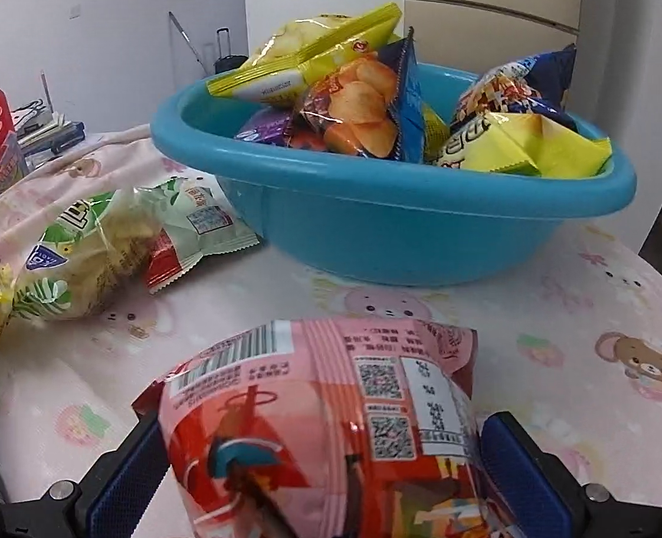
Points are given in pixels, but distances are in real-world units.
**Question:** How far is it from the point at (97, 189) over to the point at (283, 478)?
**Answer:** 35.4 cm.

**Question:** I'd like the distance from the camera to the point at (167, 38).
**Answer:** 234.3 cm.

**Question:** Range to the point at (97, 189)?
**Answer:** 30.5 cm.

